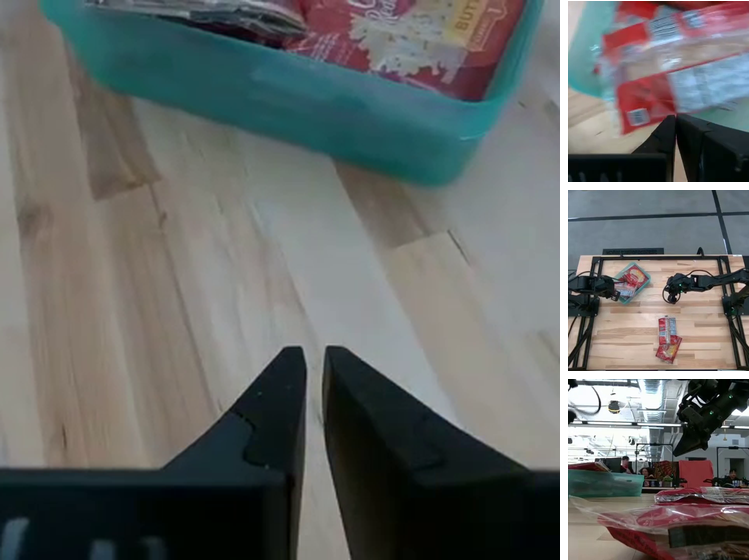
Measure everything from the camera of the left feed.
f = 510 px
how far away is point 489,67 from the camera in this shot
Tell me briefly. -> Seen from the camera, point 489,67 lies at a depth of 22.8 cm.
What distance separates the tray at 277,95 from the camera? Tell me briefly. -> In camera coordinates, the tray at 277,95 has a depth of 25.7 cm.
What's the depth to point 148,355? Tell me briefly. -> From the viewpoint of this photo, point 148,355 is 23.8 cm away.
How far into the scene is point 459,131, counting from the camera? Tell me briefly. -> Along the camera's viewing axis, point 459,131 is 22.4 cm out.
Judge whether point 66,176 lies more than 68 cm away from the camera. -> No
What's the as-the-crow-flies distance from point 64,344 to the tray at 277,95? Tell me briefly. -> A straight line from point 64,344 to the tray at 277,95 would be 16.3 cm long.
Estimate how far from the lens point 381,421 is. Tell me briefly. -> Point 381,421 is at a depth of 7.3 cm.
